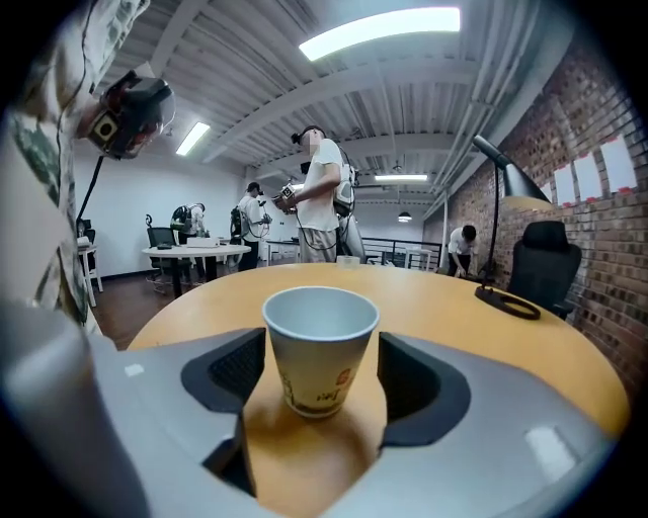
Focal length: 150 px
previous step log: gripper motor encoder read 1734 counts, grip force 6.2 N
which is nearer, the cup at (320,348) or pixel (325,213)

the cup at (320,348)

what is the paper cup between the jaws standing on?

a round wood-coloured tabletop

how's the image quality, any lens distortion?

Strong fisheye distortion with dark corners, but the middle of the frame is fairly clear.

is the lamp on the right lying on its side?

no, it's standing upright

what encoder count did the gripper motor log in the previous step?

1734 counts

